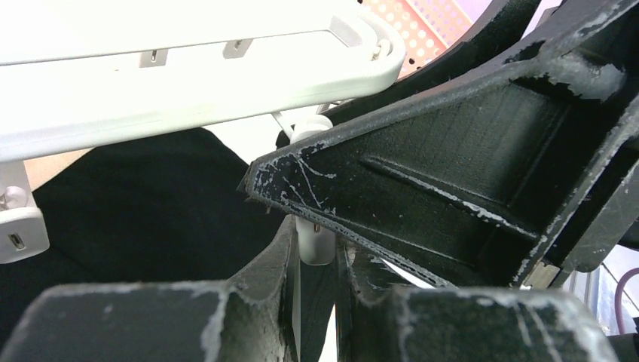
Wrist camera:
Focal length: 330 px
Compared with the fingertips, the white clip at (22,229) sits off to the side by 0.09 metres left.
